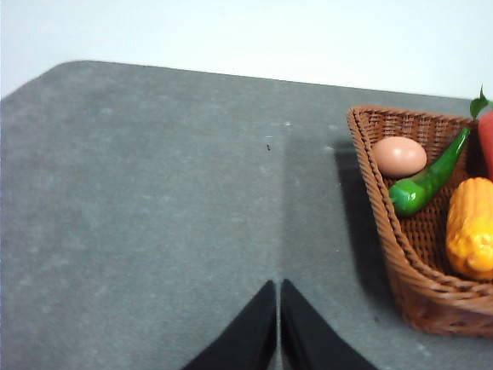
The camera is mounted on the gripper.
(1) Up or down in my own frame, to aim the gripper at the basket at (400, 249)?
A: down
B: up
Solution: A
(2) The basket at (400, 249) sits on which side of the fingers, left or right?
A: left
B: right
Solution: B
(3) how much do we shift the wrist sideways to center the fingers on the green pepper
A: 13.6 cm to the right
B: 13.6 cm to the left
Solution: A
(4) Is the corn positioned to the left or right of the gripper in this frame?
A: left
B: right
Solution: B
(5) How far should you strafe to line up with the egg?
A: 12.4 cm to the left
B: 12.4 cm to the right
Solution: B
